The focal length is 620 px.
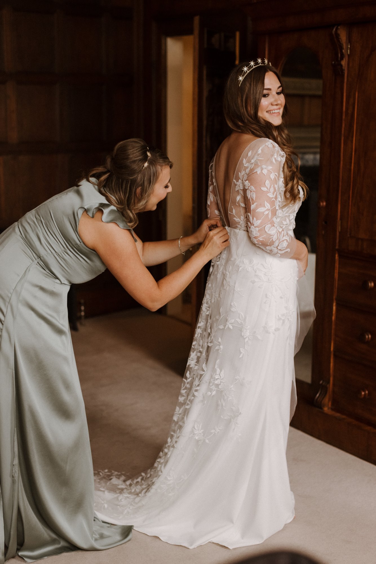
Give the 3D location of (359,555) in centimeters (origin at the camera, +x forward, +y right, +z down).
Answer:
(226, 62, 99)

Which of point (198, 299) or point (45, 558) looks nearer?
point (45, 558)

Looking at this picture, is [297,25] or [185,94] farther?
[185,94]

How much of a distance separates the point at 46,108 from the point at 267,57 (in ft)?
7.60

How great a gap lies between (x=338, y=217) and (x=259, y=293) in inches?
32.8

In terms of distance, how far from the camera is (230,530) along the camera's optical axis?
2.32 meters

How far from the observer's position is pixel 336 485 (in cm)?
274

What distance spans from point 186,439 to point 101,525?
453 mm

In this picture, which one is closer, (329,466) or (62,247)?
(62,247)

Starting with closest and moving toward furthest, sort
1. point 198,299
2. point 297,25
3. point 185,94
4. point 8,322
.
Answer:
point 8,322 → point 297,25 → point 198,299 → point 185,94

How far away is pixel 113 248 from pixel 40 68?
3200mm

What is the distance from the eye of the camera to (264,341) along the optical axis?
2303 mm

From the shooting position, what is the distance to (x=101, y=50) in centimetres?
500

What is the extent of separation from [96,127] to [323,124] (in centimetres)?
263

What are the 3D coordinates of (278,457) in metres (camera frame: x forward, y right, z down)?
(2.36, 0.34, 0.67)

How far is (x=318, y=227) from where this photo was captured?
9.96 feet

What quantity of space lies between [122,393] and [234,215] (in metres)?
1.84

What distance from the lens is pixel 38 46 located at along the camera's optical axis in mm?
4699

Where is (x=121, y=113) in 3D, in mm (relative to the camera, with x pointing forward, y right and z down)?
(5207, -559, -1411)

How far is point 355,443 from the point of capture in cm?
297

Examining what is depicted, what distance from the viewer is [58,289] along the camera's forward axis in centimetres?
214

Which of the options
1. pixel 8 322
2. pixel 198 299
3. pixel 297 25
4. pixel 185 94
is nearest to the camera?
pixel 8 322

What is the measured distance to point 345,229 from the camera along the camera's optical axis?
290cm
